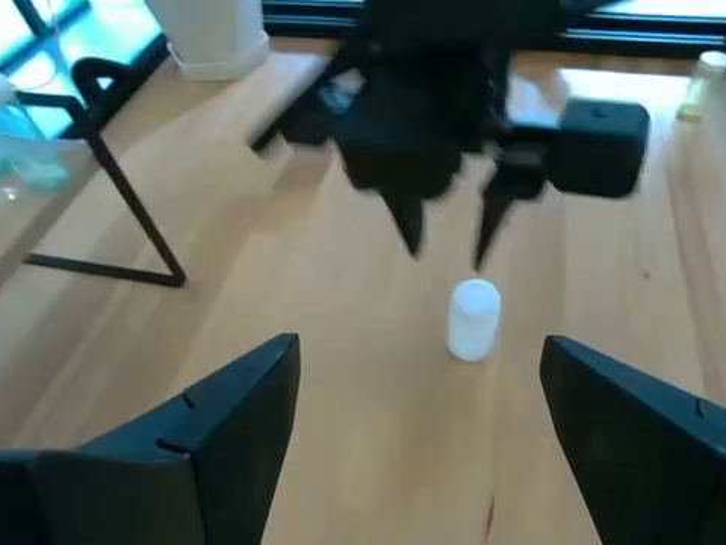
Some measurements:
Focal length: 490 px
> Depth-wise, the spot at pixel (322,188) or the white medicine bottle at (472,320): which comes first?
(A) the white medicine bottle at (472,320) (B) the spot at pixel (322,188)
A
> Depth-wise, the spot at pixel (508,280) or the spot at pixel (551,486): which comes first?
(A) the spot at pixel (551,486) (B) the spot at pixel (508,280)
A
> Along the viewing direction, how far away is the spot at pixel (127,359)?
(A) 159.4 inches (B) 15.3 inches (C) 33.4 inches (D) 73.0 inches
B
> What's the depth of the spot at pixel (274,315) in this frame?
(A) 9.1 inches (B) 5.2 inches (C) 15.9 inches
C
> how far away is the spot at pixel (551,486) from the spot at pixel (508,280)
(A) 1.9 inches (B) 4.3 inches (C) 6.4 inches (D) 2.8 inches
C
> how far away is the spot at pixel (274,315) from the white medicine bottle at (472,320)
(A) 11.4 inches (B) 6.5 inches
B
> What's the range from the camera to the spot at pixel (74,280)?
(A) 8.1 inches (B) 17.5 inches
B
